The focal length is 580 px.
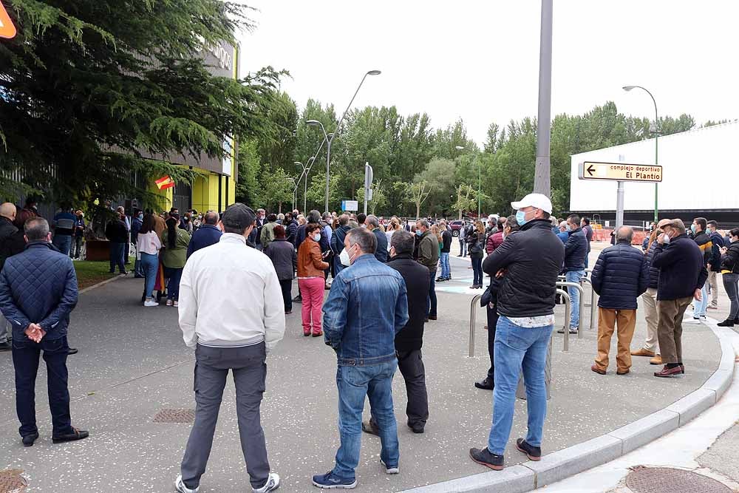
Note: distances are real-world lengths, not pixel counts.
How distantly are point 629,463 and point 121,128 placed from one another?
9.14 metres

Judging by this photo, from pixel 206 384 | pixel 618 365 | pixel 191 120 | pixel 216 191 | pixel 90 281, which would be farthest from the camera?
pixel 216 191

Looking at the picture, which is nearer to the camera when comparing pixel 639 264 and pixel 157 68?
pixel 639 264

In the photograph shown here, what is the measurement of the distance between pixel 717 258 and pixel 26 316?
39.6 ft

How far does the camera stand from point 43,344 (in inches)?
180

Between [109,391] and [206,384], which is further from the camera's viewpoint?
[109,391]

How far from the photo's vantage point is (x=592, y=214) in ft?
213

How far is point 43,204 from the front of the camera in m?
10.1

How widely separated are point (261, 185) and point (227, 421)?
62713 mm

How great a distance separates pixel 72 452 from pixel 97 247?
15723mm

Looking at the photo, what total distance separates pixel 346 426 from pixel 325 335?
0.63m

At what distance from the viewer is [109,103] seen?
30.8 ft

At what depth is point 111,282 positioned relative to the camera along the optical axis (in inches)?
546

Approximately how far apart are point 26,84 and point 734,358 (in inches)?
462

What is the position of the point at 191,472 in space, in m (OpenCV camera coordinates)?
(-1.14, 1.46, 3.76)

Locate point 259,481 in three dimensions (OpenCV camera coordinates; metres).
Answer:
(-0.71, 1.53, 3.79)

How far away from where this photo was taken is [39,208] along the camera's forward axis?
1852cm

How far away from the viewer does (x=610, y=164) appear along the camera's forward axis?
8.86 meters

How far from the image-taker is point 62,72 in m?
9.48

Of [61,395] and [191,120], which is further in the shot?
[191,120]

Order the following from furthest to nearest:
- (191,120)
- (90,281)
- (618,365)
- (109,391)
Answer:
1. (90,281)
2. (191,120)
3. (618,365)
4. (109,391)

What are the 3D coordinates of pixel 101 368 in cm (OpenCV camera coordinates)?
(-311, 141, 678)

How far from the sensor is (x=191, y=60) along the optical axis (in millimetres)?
10609
